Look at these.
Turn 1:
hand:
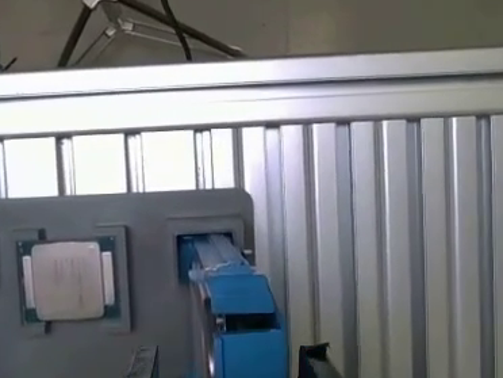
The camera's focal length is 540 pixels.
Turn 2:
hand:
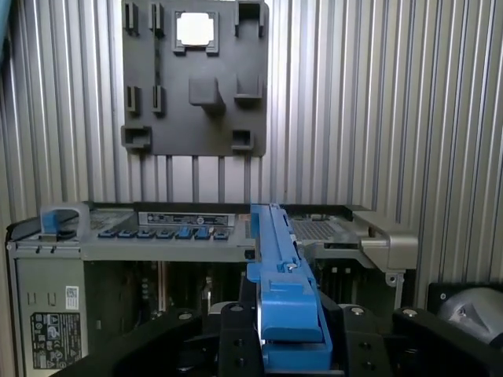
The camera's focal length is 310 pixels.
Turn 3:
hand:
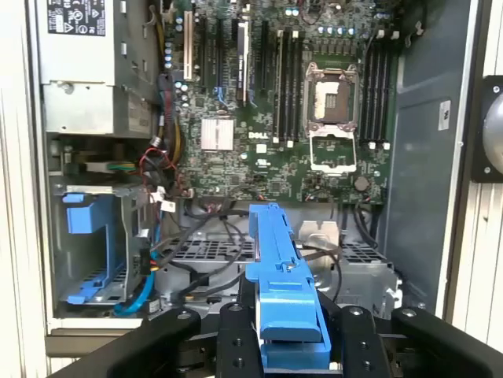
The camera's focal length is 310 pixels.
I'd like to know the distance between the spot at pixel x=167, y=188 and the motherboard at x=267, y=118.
roughly 16.7 cm
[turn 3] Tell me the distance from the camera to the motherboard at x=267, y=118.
43.9 cm from the camera.
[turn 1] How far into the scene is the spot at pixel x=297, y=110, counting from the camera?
31.2 cm.
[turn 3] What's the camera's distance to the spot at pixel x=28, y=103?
About 28.5 cm from the camera.
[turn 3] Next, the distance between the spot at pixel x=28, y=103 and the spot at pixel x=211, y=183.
Straight line: 23.4 cm.
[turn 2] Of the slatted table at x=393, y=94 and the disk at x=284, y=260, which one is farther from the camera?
Looks like the slatted table.
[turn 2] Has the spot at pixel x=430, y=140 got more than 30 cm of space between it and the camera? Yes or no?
yes
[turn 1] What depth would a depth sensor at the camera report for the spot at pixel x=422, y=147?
Around 32.1 cm.
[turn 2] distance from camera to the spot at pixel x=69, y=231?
It's 33.3 cm away.
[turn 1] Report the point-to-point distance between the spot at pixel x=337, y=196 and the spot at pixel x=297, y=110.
Close to 5.4 cm.
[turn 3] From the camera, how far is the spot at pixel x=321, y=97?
Close to 43.3 cm.
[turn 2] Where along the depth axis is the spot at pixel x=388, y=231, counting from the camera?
Roughly 32.8 cm from the viewpoint.
